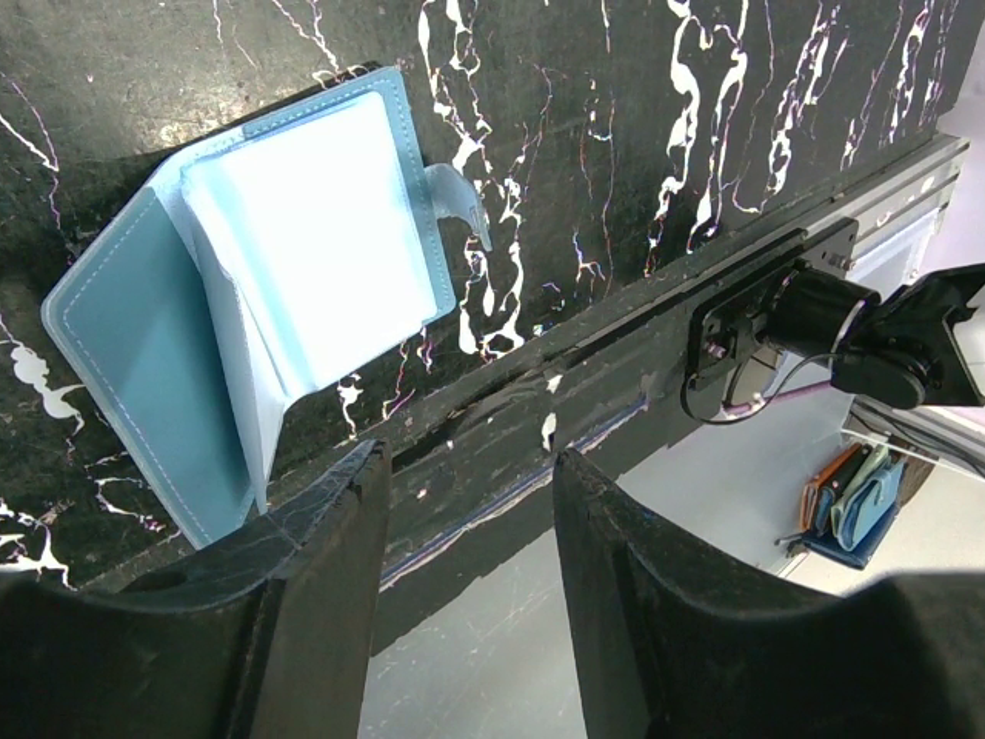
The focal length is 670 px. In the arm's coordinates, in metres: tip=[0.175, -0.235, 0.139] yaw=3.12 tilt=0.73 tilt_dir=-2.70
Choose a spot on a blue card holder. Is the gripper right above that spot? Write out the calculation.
Blue card holder: pixel (166, 296)
Where the gripper would land: (254, 280)
Offset right in the picture ~ -0.034 m
Offset up in the picture ~ 0.014 m, ignoring height (the point only appears below the landing spot because of the viewpoint)
Picture right, in the arm's axes = (cos(yaw), sin(yaw)) = (cos(3.12), sin(3.12)) = (-1.000, 0.022)
Picture up, in the arm's axes = (-sin(yaw), cos(yaw)) = (-0.022, -1.000)
Move = offset right * picture right + offset up * picture up = -0.034 * (-1.000, 0.022) + 0.014 * (-0.022, -1.000) = (0.034, -0.015) m
Goal = tip + move = (0.175, -0.235) + (0.034, -0.015) = (0.209, -0.250) m
Distance to move = sqrt(0.034**2 + (-0.015)**2) = 0.037 m
Lined up (within 0.02 m)? 0.037 >= 0.02, so no
